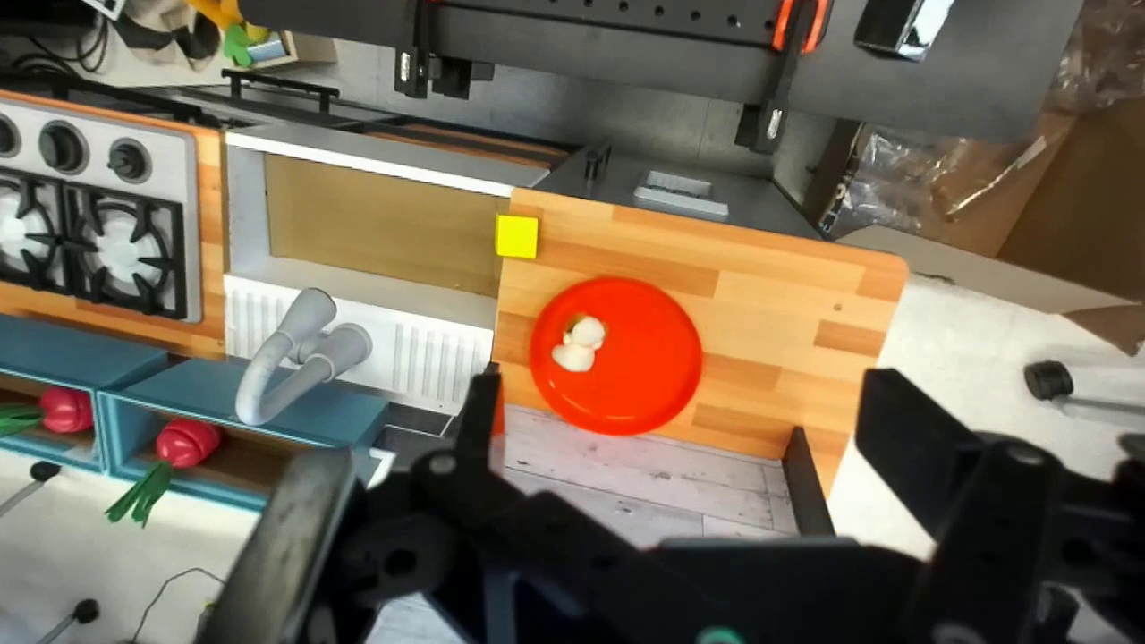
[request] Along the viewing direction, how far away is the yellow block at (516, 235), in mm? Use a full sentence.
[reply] The camera is separated from the yellow block at (516, 235) by 664 mm.
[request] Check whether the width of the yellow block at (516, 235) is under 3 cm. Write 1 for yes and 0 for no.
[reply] 0
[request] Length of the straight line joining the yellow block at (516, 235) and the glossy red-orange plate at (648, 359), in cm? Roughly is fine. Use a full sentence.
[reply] The real-world distance between the yellow block at (516, 235) and the glossy red-orange plate at (648, 359) is approximately 19 cm.
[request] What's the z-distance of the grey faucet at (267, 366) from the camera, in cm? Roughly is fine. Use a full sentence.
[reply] The grey faucet at (267, 366) appears at a camera distance of 60 cm.
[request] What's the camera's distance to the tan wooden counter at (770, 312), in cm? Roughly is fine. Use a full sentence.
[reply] In this image, the depth of the tan wooden counter at (770, 312) is roughly 67 cm.
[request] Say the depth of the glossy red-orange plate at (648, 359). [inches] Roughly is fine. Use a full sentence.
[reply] The camera sees the glossy red-orange plate at (648, 359) at a depth of 28 in.
